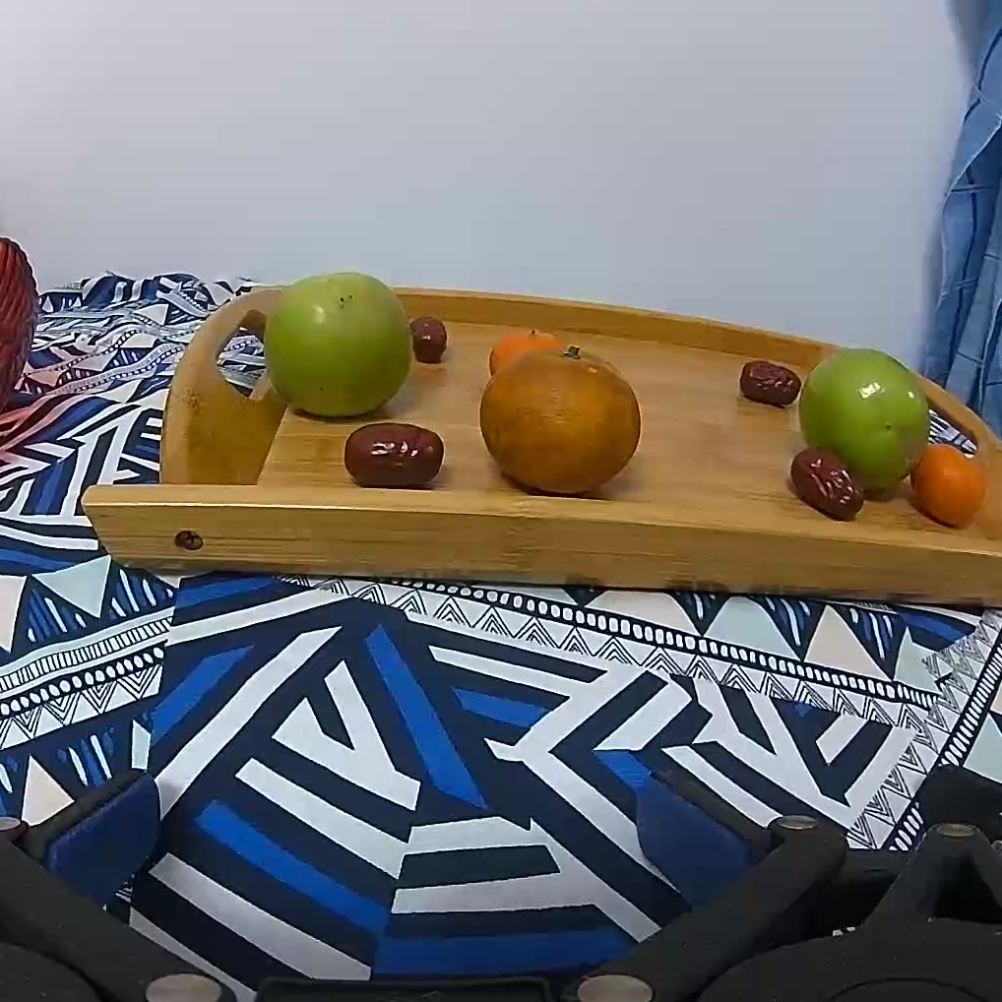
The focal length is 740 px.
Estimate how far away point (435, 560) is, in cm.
20.6
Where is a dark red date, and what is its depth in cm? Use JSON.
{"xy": [387, 455], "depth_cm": 22.6}
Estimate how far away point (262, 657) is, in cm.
19.0
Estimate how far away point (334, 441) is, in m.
0.267
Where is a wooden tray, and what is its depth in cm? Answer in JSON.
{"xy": [222, 504], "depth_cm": 19.4}
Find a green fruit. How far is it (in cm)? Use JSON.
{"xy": [338, 335], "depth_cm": 25.2}
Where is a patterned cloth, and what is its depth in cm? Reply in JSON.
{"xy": [398, 775], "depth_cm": 16.3}
